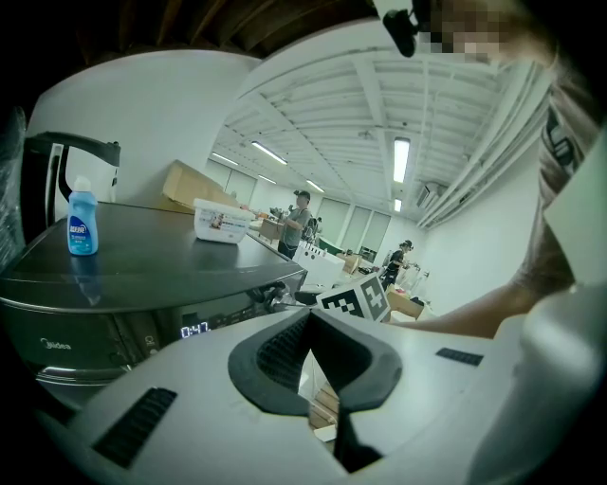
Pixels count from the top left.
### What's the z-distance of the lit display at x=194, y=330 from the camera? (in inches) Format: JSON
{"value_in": 5.9}

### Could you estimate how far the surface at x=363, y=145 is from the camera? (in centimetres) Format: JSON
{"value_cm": 222.9}

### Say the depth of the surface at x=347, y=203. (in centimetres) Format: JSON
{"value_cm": 469.2}

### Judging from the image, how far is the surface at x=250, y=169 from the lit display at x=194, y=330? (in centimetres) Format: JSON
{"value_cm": 539.8}

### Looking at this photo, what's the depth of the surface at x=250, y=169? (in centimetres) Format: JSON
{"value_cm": 450.9}

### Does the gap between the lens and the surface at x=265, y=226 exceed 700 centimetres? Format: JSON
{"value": false}

